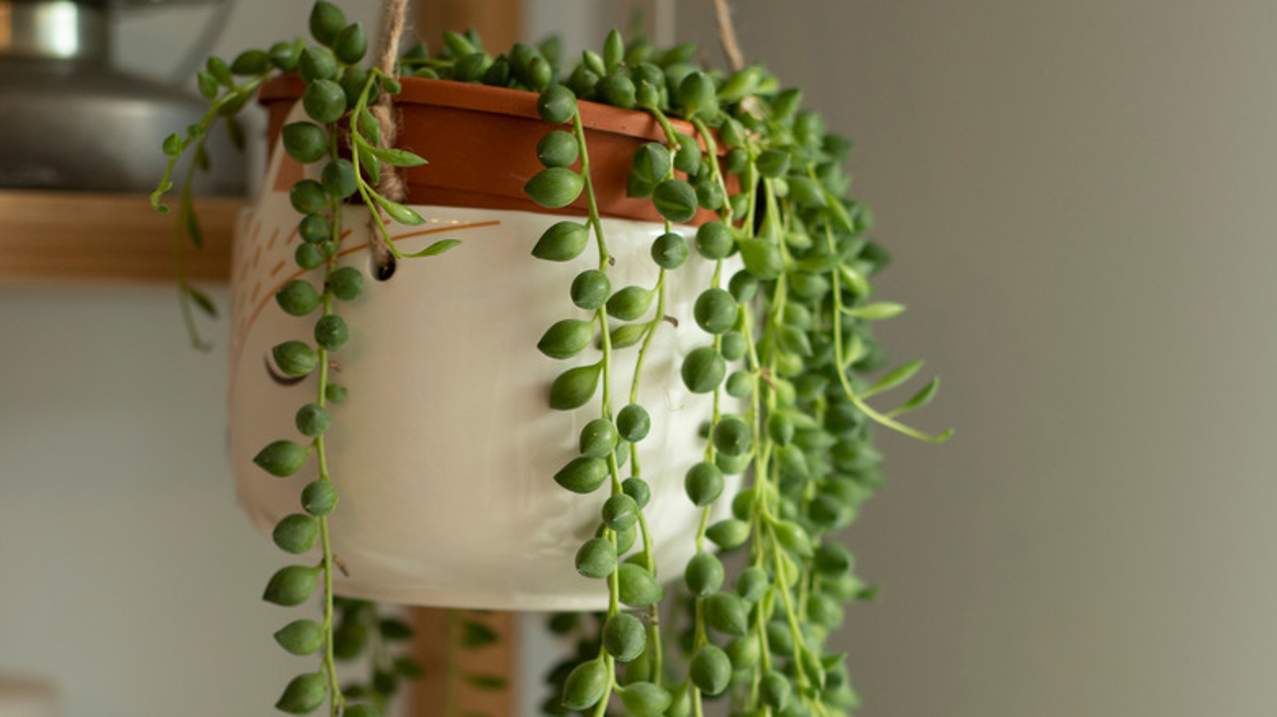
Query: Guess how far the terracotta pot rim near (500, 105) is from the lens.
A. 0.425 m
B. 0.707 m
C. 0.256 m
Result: A
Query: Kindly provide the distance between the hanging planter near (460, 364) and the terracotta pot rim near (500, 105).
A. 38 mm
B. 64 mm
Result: B
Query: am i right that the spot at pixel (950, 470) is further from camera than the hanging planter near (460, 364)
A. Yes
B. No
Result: A
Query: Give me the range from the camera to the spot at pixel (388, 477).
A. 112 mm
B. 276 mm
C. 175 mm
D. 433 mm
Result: D
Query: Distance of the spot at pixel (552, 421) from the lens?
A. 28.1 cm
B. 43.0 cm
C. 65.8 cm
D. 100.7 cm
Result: B
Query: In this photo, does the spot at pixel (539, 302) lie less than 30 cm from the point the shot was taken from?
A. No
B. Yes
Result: A
